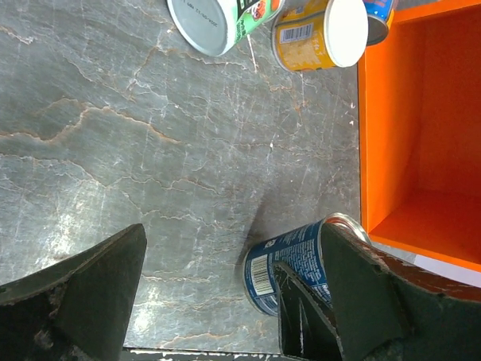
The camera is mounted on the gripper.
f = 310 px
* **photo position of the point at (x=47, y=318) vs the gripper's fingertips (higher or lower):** lower
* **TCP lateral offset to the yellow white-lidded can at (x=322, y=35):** right 8 centimeters
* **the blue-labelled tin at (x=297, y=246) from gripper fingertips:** 15 centimeters
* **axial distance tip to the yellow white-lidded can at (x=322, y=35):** 21 centimeters
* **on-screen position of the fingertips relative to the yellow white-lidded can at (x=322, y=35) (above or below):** below
